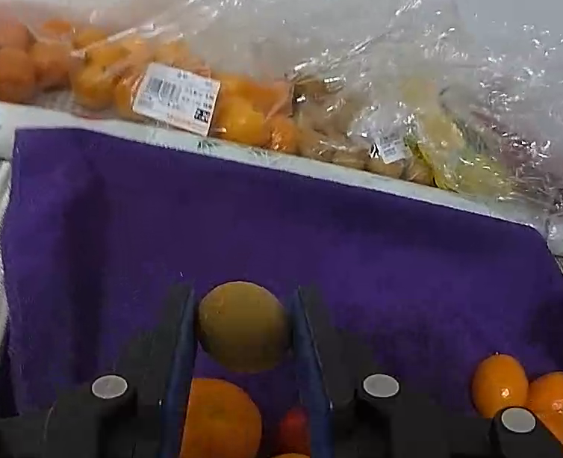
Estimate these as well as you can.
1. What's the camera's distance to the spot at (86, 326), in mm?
I'd estimate 177 mm.
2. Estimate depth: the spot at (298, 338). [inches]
Roughly 4.3 in from the viewpoint.
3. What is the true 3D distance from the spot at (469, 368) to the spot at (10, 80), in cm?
Approximately 33.9 cm.
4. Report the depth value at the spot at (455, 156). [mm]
Estimated at 325 mm.
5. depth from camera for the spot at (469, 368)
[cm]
That's 24.2 cm.
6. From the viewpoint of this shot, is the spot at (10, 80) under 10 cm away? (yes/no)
no
